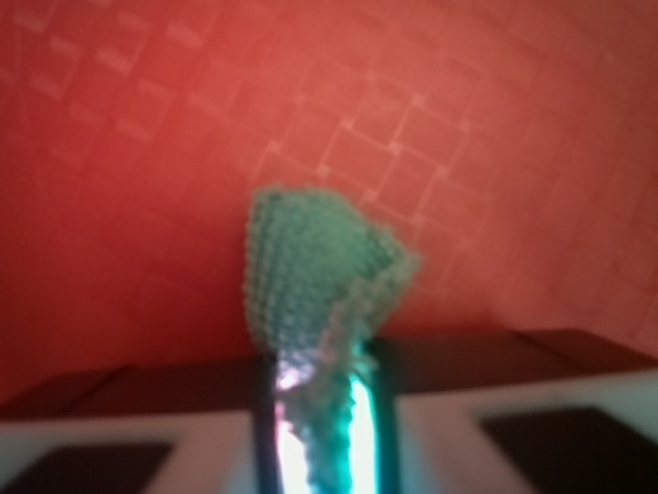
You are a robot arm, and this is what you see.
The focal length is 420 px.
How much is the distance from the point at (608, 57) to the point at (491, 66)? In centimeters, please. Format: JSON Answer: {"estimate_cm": 2.5}
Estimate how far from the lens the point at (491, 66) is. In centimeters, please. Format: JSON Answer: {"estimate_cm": 7.7}
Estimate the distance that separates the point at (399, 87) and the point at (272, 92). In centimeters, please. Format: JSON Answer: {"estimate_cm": 2.3}
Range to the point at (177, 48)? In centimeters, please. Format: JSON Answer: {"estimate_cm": 7.2}
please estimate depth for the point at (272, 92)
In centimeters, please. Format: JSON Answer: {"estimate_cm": 7.4}
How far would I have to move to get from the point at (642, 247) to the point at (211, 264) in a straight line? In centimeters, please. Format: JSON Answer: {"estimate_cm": 8.5}
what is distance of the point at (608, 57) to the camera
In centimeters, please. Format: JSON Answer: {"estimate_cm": 7.9}
